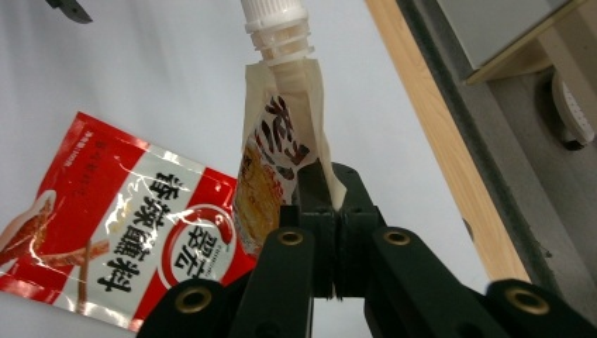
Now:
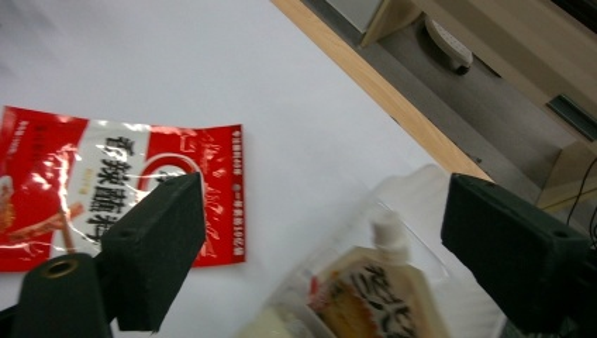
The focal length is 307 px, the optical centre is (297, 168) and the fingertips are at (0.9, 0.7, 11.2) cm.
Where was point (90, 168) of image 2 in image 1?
[131, 203]
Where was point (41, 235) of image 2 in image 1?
[61, 267]
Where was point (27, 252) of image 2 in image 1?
[45, 280]
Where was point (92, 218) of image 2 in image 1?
[113, 261]
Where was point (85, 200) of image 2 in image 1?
[113, 239]
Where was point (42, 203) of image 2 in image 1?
[74, 232]
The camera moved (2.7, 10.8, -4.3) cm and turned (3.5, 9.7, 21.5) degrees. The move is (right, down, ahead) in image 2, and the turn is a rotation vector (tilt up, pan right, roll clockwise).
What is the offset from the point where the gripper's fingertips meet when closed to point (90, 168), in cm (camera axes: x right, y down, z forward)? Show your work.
In image 1: (131, 203)
Lens distortion: small
Without the rotation = (131, 203) rotated by (-3.5, -9.7, -21.5) degrees = (87, 303)
Disparity in y = 303 − 168 = 135 px
Pixels from centre = 303 − 168 = 135 px
Depth = (focal length × move down − pixels from centre × move ahead) / disparity = (307 × 10.8 − 135 × (-4.3)) / 135 = (3315.6 − (-580.5)) / 135 = 3896.1 / 135 = 28.9 cm
Right of the camera ≈ -19.7 cm
Down from the camera ≈ 0.0 cm
Offset = (right, down, depth) − fingertips = (-19.7, 0.0, 28.9) − (0.9, 0.7, 11.2) = (-20.6, -0.7, 17.7) cm
Between the fingers? no
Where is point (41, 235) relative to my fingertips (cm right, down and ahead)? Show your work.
In image 1: (61, 267)
Lens distortion: small
Without the rotation = (61, 267) rotated by (-3.5, -9.7, -21.5) degrees = (27, 412)
Disparity in y = 412 − 235 = 177 px
Pixels from centre = 412 − 168 = 244 px
Depth = (focal length × move down − pixels from centre × move ahead) / disparity = (307 × 10.8 − 244 × (-4.3)) / 177 = (3315.6 − (-1049.2)) / 177 = 4364.8 / 177 = 24.7 cm
Right of the camera ≈ -20.9 cm
Down from the camera ≈ 5.5 cm
Offset = (right, down, depth) − fingertips = (-20.9, 5.5, 24.7) − (0.9, 0.7, 11.2) = (-21.8, 4.8, 13.5) cm
Between the fingers? no
